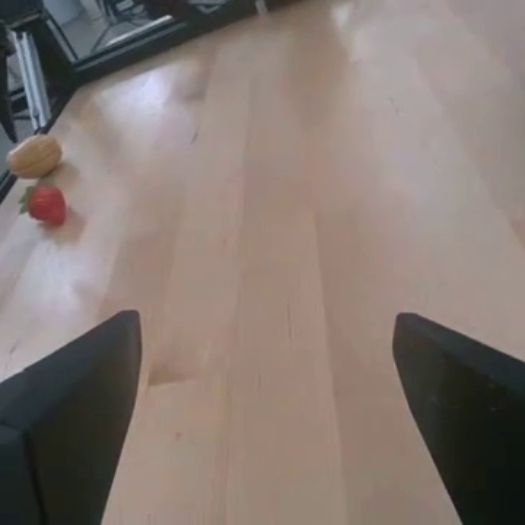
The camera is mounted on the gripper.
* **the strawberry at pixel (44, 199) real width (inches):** 1.5
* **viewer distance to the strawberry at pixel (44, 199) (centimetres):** 40.6
